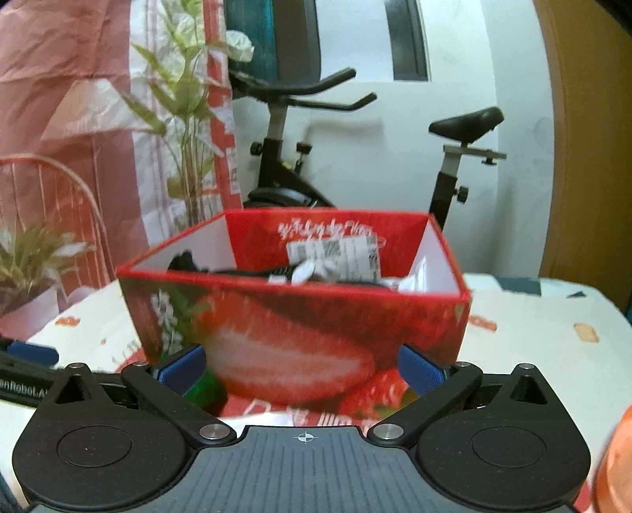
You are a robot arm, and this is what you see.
Query: I want to know how far the exercise bike at pixel <270, 161> is from the camera. Roughly is fine.
Result: 98 cm.
Query: Guess how far pixel <315, 103> is from the lens. Roughly is fine.
Result: 104 cm.
Query: From the camera's viewpoint, is pixel <390, 141> closer in than pixel <395, 264>? Reply YES or NO.
Result: NO.
Query: How far is pixel <322, 358> away from the plant at pixel <185, 118>? Roughly is fine.
Result: 73 cm.
